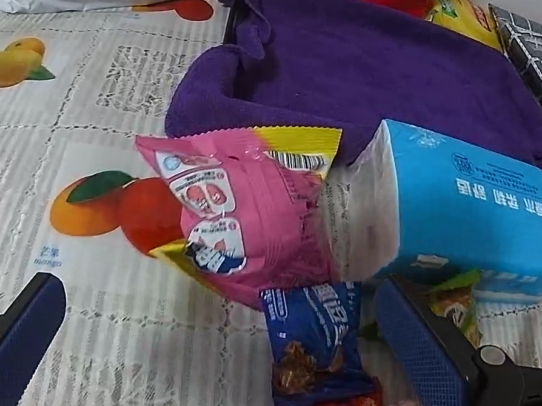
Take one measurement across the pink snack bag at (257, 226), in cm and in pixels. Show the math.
Physical size ≈ 8.2 cm
Endpoints: (214, 131), (286, 288)
Size in the image = √((286 − 214)² + (288 − 131)²) = 173 px
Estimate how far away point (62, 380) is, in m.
0.143
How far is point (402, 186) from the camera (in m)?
0.163
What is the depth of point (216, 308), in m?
0.176
